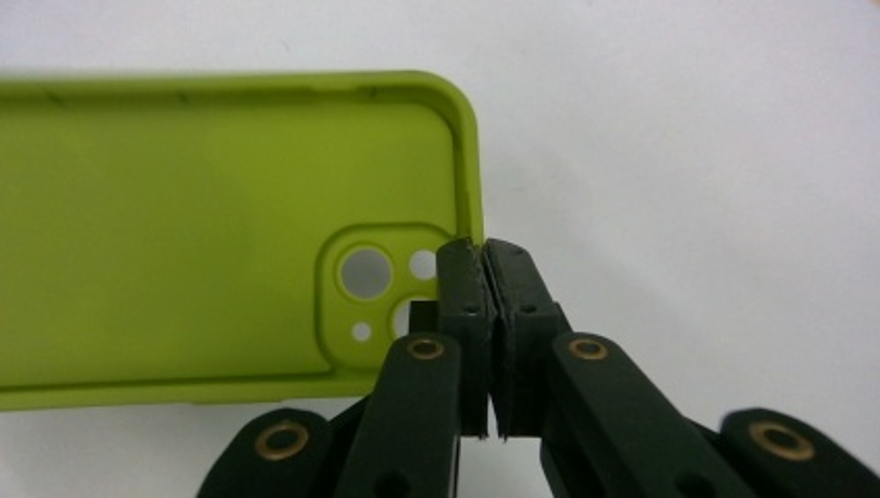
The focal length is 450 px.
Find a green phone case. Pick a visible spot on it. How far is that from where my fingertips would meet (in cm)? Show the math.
Where the fingertips would meet: pixel (474, 274), depth ≈ 11.2 cm
Green phone case: pixel (200, 191), depth ≈ 9.7 cm
Forward = object depth - fingertip depth = 9.7 - 11.2 = -1.5 cm
Right of the fingertips ≈ -6.0 cm
Down from the fingertips ≈ -1.9 cm
Total distance = sqrt(forward^2 + right^2 + down^2) = sqrt((-1.5)^2 + (-6.0)^2 + (-1.9)^2) = 6.5 cm
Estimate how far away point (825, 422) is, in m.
0.167
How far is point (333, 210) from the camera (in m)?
0.097
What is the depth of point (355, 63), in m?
0.189
